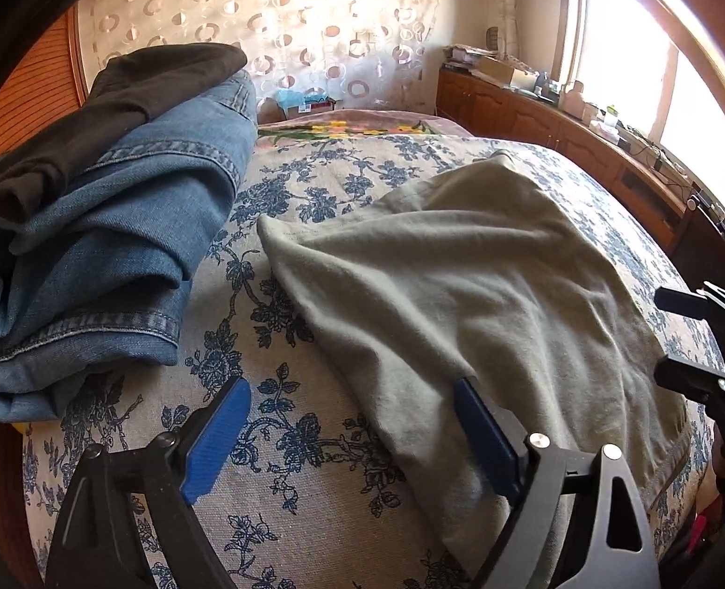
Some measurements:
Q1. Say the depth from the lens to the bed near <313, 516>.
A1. 8.1 cm

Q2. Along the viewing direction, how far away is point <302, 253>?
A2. 13.0 cm

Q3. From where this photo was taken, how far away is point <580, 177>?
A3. 31.7 cm

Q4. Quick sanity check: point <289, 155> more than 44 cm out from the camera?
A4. no

